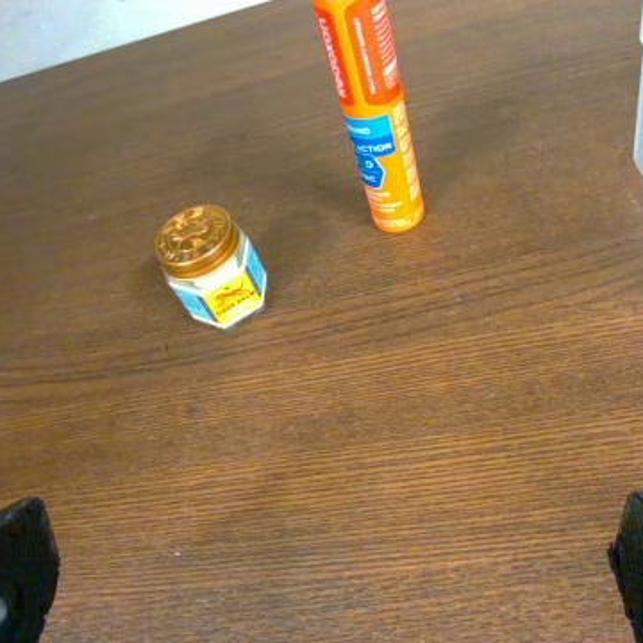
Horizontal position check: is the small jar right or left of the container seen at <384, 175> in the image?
left
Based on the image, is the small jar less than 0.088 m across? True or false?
True
